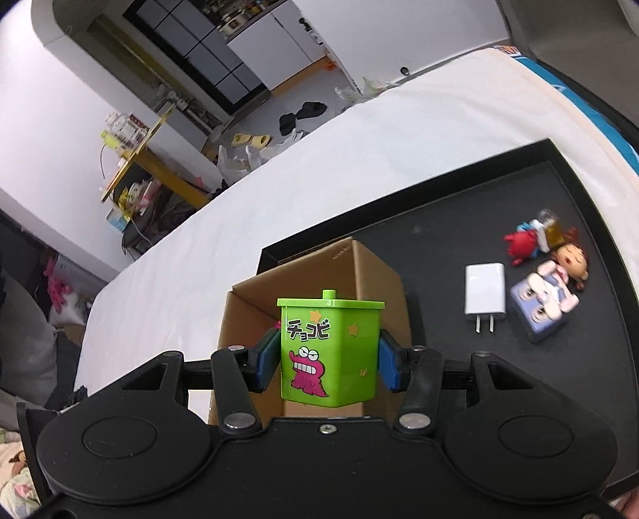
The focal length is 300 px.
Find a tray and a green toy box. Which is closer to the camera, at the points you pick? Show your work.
Tray: pixel (449, 222), depth: about 30.0 cm
Green toy box: pixel (329, 335), depth: about 11.0 cm
Compare the depths: 11.0 < 30.0
Closer: green toy box
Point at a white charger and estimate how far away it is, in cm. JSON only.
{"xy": [484, 280], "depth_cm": 23.1}
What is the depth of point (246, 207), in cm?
59.0
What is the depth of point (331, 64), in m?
1.95
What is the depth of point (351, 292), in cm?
27.7
